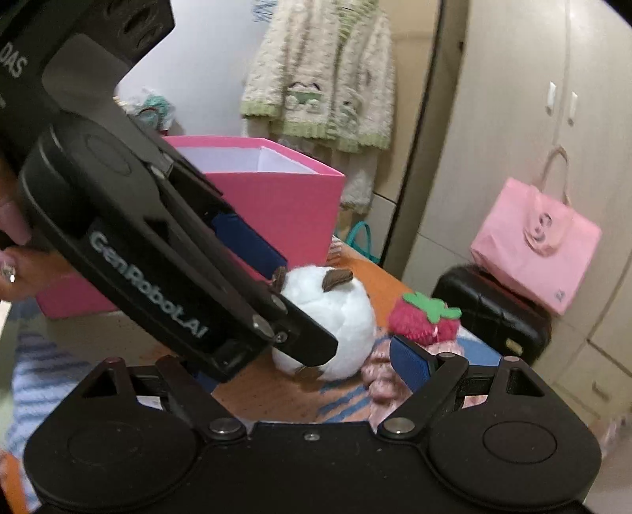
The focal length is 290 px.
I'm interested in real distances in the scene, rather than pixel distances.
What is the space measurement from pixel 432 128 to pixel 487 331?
79.7 cm

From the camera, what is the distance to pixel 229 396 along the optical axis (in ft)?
0.556

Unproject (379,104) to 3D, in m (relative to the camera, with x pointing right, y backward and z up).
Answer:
(0.247, -0.905, 0.607)

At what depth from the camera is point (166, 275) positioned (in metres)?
0.061

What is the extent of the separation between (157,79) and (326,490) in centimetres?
153.0

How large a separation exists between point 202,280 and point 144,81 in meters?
1.476

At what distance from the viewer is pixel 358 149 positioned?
3.422ft

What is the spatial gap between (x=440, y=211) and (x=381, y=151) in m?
0.403

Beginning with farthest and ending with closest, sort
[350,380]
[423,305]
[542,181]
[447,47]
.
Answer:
[447,47] → [542,181] → [423,305] → [350,380]

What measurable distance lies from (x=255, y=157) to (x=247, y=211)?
0.215m

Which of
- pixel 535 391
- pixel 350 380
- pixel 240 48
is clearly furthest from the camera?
pixel 240 48

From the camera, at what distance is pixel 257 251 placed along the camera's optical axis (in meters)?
0.177

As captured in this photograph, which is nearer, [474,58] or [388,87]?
[474,58]

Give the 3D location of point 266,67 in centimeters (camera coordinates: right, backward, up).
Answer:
(-13.6, -73.0, 63.2)

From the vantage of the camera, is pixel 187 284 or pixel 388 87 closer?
pixel 187 284

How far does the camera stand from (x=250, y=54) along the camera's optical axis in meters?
1.155

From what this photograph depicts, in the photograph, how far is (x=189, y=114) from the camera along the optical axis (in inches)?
47.09

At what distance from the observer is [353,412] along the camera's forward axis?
0.175 m

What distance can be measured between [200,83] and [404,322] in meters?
1.457

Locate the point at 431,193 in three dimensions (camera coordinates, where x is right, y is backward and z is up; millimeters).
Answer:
(399, -889, 267)

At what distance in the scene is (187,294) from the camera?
65mm

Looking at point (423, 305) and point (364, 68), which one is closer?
point (423, 305)

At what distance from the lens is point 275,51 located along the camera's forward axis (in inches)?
27.83
